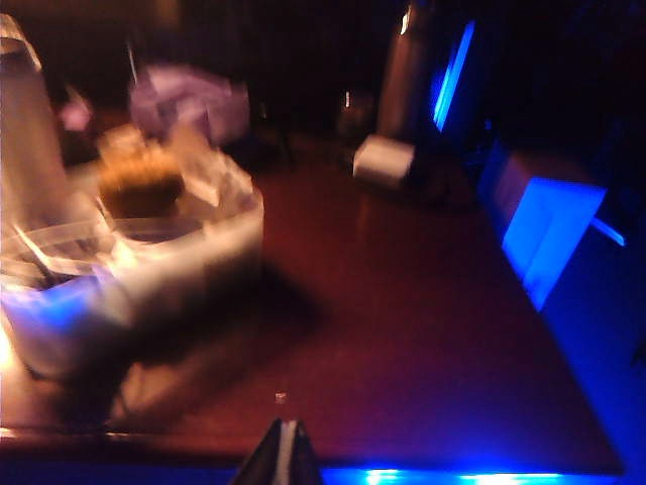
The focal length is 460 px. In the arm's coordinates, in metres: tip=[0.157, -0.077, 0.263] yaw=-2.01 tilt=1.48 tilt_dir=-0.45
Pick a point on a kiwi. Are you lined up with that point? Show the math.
Kiwi: pixel (142, 182)
Where the gripper would land, going straight down: below the picture
Error right in the picture ~ -0.143 m
Error up in the picture ~ 0.291 m
Picture right, in the arm's axes = (cos(yaw), sin(yaw)) = (cos(-2.01), sin(-2.01)) = (-0.425, -0.905)
Picture up, in the arm's axes = (-sin(yaw), cos(yaw)) = (0.905, -0.425)
Move = error right * picture right + error up * picture up = -0.143 * (-0.425, -0.905) + 0.291 * (0.905, -0.425) = (0.324, 0.006) m
Target = tip + move = (0.157, -0.077) + (0.324, 0.006) = (0.481, -0.071) m
Distance to move = sqrt(0.324**2 + 0.006**2) = 0.324 m
Lined up (within 0.02 m)? 0.324 >= 0.02, so no
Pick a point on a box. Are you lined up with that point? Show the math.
Box: pixel (197, 254)
Where the gripper would land, going straight down: below the picture
Error right in the picture ~ -0.092 m
Error up in the picture ~ 0.254 m
Picture right, in the arm's axes = (cos(yaw), sin(yaw)) = (cos(-2.01), sin(-2.01)) = (-0.425, -0.905)
Picture up, in the arm's axes = (-sin(yaw), cos(yaw)) = (0.905, -0.425)
Move = error right * picture right + error up * picture up = -0.092 * (-0.425, -0.905) + 0.254 * (0.905, -0.425) = (0.269, -0.025) m
Target = tip + move = (0.157, -0.077) + (0.269, -0.025) = (0.426, -0.102) m
Distance to move = sqrt(0.269**2 + (-0.025)**2) = 0.270 m
Lined up (within 0.02 m)? 0.270 >= 0.02, so no
